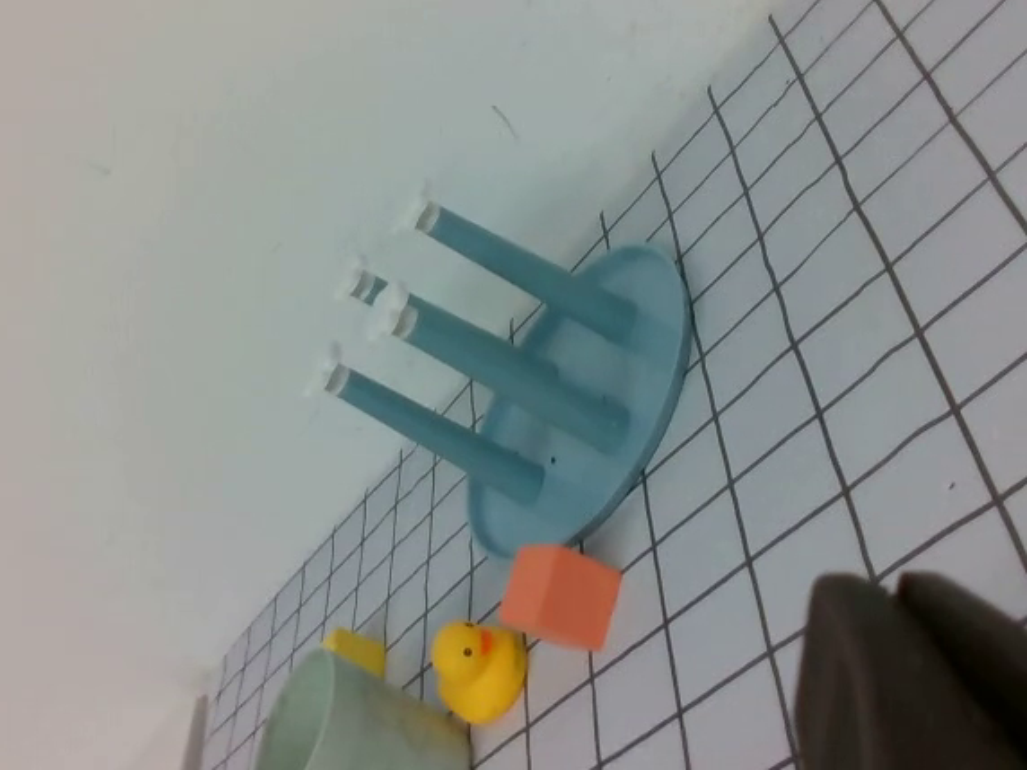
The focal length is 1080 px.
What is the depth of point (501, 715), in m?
0.46
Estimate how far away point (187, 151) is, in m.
0.57
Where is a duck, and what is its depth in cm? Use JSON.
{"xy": [478, 661], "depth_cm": 45.1}
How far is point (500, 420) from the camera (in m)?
0.57
